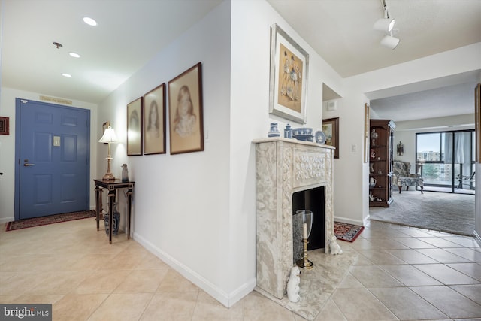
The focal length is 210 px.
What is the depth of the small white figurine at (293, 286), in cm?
156.0
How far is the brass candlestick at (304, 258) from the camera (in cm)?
203.3
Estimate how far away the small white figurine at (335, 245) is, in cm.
232.8
